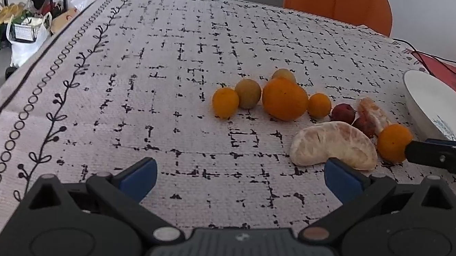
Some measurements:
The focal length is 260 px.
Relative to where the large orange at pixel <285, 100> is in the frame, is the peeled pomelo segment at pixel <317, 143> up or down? down
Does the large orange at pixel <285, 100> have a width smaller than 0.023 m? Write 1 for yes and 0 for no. 0
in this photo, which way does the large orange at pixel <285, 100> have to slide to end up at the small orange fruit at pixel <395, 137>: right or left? right
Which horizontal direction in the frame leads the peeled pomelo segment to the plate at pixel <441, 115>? right
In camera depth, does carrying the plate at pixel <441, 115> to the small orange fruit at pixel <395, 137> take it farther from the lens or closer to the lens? closer
